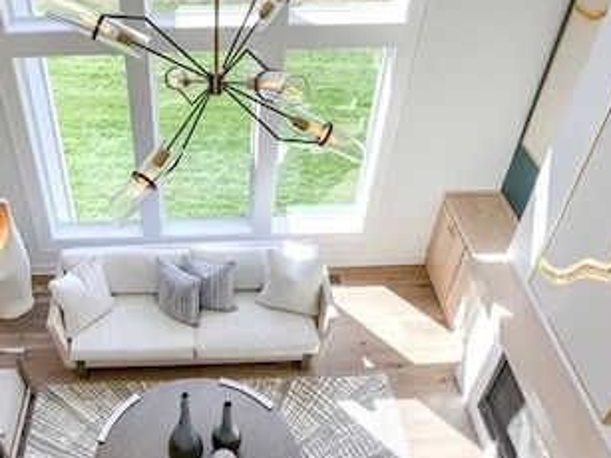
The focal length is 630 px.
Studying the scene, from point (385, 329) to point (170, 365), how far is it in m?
1.80

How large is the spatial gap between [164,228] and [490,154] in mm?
2759

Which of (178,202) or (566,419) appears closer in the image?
(566,419)

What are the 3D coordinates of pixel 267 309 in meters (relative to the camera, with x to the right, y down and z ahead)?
(-0.31, 0.63, 4.93)

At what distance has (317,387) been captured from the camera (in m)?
4.87

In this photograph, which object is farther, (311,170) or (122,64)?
(311,170)

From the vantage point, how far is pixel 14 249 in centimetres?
468

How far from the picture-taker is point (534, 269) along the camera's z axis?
3.94m

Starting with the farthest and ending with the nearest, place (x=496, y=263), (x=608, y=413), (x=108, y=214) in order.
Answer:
(x=496, y=263) → (x=608, y=413) → (x=108, y=214)

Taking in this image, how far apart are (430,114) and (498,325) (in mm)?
1782

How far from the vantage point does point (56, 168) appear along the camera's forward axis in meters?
5.07

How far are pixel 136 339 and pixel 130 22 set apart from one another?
2.26 metres

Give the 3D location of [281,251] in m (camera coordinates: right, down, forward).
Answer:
(-0.21, 0.18, 4.92)

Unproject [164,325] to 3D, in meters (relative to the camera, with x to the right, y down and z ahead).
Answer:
(-1.09, 0.74, 4.72)

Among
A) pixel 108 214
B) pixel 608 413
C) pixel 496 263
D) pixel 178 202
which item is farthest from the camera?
pixel 178 202

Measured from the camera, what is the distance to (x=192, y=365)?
4.88 meters

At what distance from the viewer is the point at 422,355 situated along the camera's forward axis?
17.1 feet

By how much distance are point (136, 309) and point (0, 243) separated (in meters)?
1.21

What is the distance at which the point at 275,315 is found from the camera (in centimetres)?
489

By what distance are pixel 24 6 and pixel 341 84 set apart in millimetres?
2356

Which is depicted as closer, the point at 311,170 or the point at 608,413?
the point at 608,413

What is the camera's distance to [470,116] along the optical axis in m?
5.05

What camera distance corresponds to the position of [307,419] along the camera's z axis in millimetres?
4649
